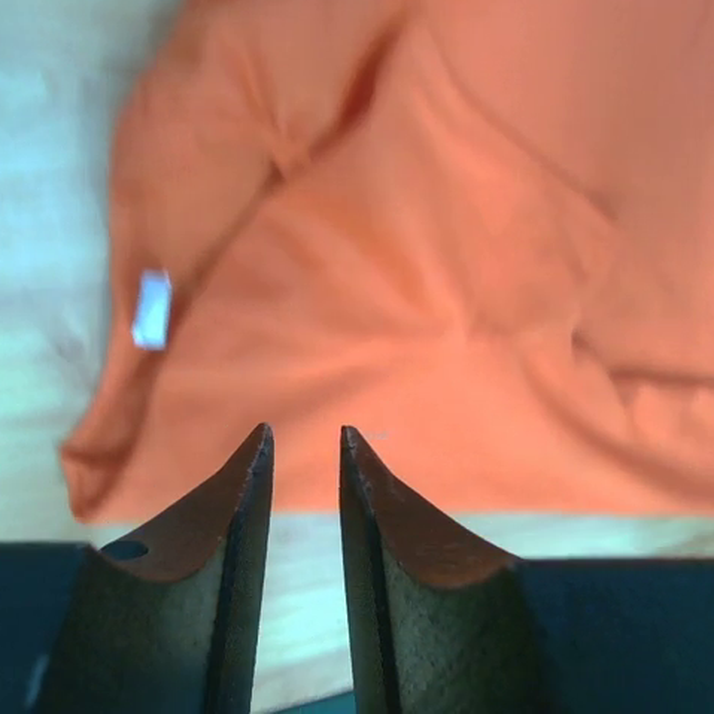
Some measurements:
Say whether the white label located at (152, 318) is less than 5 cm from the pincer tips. no
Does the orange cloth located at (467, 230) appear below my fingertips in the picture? No.
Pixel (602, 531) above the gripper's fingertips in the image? No.
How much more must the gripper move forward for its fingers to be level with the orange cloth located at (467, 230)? 123 mm in the pointing direction.
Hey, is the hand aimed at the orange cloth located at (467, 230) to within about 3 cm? no
